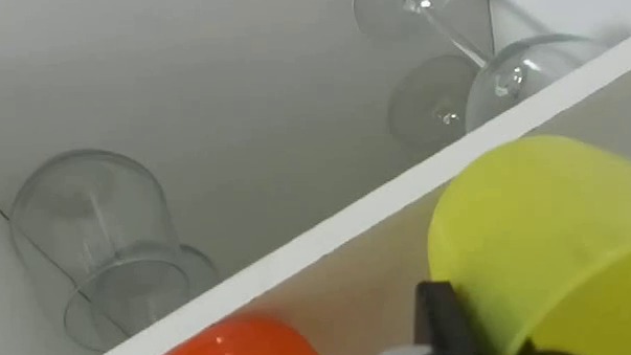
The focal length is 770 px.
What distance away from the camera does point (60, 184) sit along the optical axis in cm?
45.2

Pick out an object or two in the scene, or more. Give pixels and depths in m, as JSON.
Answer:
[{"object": "yellow cup", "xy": [622, 221], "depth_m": 0.152}]

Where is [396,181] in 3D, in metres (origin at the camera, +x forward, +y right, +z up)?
(0.245, 0.026, -0.002)

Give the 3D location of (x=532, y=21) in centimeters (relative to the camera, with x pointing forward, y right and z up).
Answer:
(51.4, 14.2, 10.1)

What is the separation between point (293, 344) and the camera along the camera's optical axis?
229mm

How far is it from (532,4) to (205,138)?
0.228m

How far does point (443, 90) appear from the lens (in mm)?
586

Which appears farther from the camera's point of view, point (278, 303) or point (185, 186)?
point (185, 186)

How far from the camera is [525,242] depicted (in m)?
0.163

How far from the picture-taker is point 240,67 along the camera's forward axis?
48.7 cm

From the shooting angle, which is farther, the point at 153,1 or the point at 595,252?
the point at 153,1

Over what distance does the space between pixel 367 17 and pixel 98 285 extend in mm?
242

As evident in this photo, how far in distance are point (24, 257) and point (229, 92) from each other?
161 mm

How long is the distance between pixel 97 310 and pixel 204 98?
148 mm

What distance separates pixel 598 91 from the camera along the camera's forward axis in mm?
249

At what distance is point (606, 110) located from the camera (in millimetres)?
257

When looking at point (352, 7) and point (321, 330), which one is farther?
point (352, 7)

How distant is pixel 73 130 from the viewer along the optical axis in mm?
459
